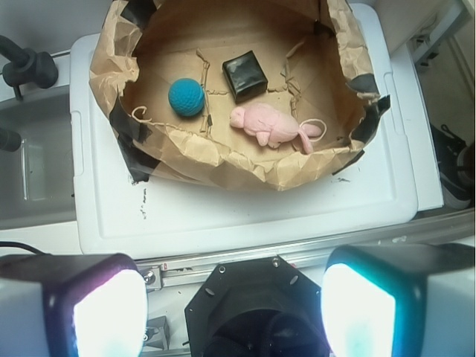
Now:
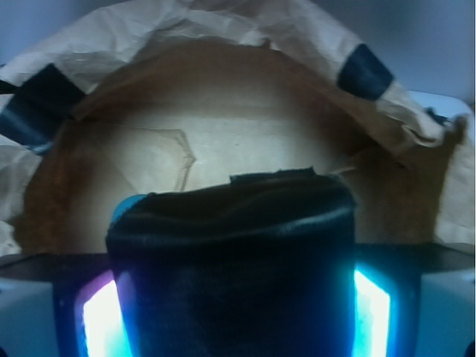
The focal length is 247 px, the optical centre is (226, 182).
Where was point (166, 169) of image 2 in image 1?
[193, 72]
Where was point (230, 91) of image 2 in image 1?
[223, 20]
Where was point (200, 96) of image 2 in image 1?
[206, 26]
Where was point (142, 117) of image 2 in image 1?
[173, 46]
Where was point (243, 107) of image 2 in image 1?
[233, 29]
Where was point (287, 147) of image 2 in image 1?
[264, 48]
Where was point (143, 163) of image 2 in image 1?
[178, 72]
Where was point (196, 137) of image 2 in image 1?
[208, 52]
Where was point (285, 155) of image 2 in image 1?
[263, 53]
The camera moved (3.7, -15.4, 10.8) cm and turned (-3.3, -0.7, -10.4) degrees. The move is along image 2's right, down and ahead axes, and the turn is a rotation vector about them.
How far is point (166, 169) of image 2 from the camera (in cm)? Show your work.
In image 1: (193, 72)
Lens distortion: small
With the camera's turn undone = (193, 72) rotated by (3.3, 0.7, 10.4) degrees = (217, 51)
Parallax in y = 51 - 169 = -118 px
Pixels from centre = 51 - 182 = -131 px
Depth = (focal length × move down - pixels from centre × move ahead) / parallax = (247 × (-15.4) - (-131) × 10.8) / (-118) = (-3803.8 - (-1414.8)) / (-118) = -2389 / (-118) = 20.2 cm
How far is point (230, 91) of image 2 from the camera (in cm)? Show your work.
In image 1: (223, 20)
Lens distortion: too large to triangulate
Depth by eye ≈ 18.9 cm
